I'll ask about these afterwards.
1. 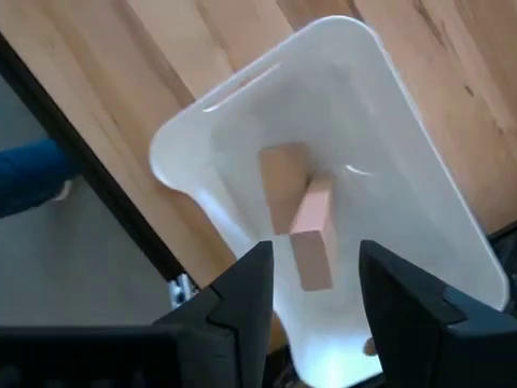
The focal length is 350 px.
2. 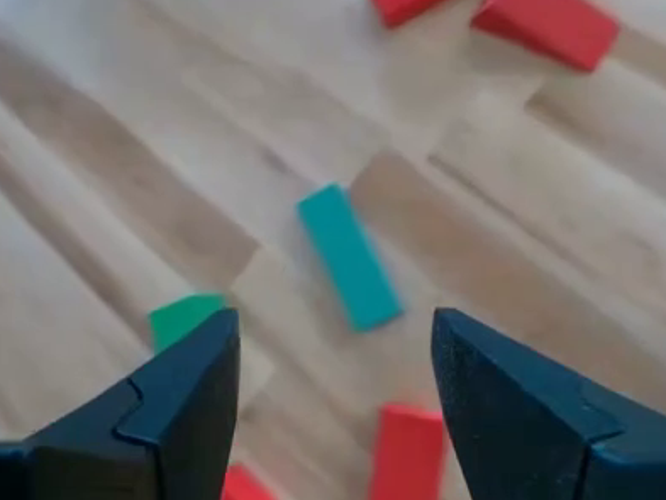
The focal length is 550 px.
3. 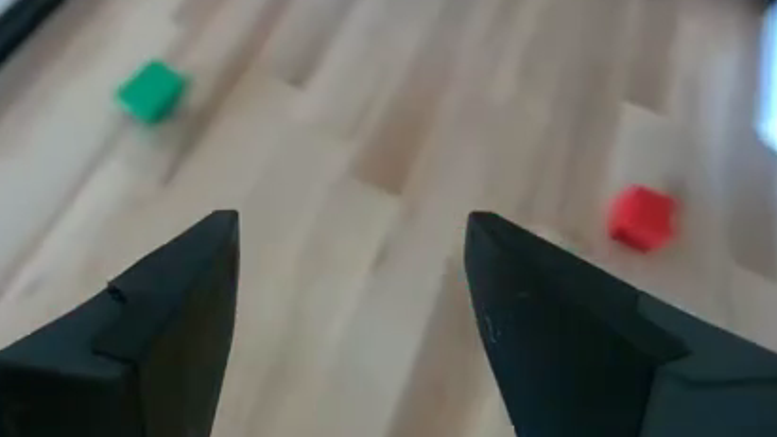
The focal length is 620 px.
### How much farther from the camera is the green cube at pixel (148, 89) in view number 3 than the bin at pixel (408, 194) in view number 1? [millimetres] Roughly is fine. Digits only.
125

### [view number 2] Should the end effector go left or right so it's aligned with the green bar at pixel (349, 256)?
right

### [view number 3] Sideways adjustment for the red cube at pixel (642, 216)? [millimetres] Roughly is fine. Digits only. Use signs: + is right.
+209

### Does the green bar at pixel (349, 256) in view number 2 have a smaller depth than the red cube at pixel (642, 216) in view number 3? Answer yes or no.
yes

